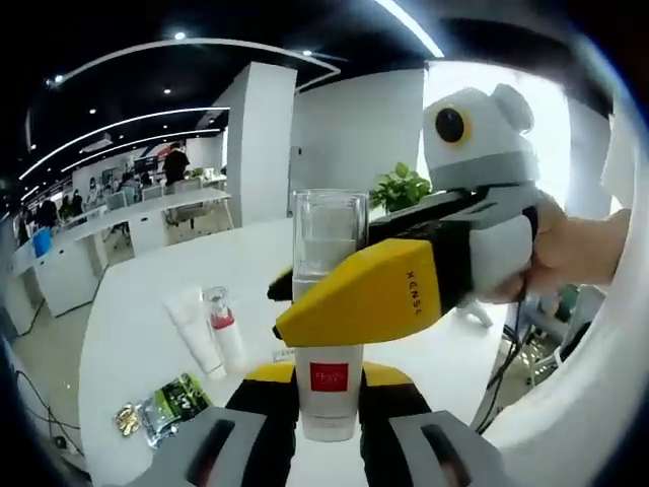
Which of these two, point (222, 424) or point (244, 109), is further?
point (244, 109)

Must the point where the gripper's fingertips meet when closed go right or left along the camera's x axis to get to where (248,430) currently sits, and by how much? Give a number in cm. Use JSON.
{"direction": "left", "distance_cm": 2.3}

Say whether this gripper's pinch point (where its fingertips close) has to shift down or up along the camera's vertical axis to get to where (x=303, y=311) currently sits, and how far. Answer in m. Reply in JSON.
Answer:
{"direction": "up", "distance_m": 0.038}

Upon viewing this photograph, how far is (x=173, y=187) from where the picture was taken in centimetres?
247.0

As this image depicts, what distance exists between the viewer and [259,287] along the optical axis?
1.920 ft

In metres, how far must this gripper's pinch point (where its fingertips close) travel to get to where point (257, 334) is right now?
0.359

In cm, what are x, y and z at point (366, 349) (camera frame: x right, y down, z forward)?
(7.2, 17.7, 41.5)

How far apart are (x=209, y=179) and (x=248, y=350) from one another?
197.54 inches

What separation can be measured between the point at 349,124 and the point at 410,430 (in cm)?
314.8

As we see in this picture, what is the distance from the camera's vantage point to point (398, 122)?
6.740 ft

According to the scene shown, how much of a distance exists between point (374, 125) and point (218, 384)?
2876mm

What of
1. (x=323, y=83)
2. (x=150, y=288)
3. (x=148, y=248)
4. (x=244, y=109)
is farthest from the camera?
(x=323, y=83)

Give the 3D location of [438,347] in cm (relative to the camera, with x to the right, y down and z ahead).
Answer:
(24.2, 19.0, 41.7)

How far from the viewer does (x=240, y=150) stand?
7.217 feet

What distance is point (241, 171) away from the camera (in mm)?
2312

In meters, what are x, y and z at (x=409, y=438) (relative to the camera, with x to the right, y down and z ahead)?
(0.023, 0.052, 0.044)

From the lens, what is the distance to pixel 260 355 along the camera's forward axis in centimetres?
37.7

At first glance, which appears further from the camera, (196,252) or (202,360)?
(196,252)

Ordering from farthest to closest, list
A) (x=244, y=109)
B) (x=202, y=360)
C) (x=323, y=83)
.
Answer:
(x=323, y=83)
(x=244, y=109)
(x=202, y=360)

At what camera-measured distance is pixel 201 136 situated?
4313mm

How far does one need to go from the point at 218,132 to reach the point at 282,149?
395.2 cm

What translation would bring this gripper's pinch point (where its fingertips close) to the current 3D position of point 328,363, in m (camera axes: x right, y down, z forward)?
(0.001, -0.013, -0.049)

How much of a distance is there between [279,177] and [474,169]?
2.945m

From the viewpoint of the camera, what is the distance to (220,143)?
4.799 meters

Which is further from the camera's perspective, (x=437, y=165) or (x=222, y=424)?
(x=437, y=165)

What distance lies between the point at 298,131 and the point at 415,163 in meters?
2.137

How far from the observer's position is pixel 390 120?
2.100 m
